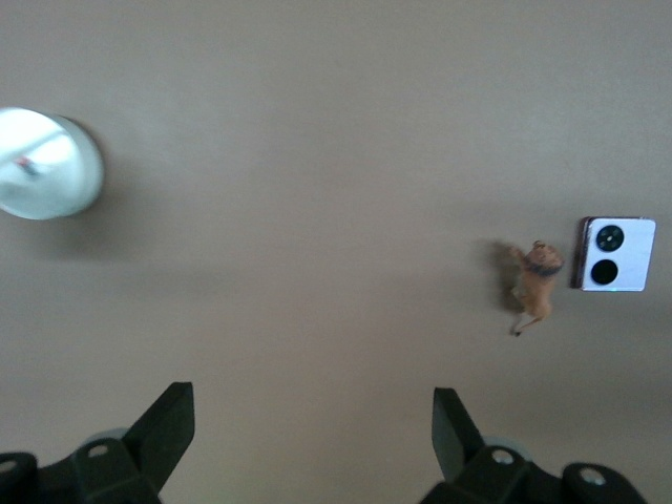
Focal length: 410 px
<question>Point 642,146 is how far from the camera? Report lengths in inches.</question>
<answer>Somewhere near 18 inches.</answer>
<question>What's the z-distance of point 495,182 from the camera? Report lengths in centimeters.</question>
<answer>It's about 46 centimeters away.</answer>
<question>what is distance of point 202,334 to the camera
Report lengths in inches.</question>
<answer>It's roughly 20 inches from the lens.</answer>
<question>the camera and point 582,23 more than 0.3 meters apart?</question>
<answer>yes</answer>
